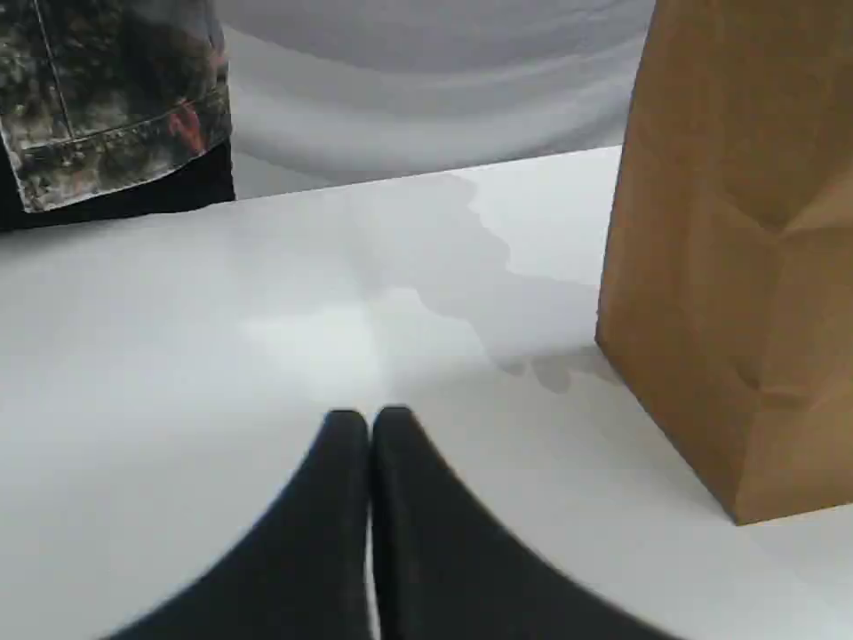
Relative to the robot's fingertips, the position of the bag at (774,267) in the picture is higher.
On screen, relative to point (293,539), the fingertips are higher.
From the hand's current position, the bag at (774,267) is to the right.
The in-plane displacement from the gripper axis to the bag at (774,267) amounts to 14.3 centimetres right and 2.3 centimetres down.
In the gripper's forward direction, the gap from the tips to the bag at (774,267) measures 15.5 centimetres.
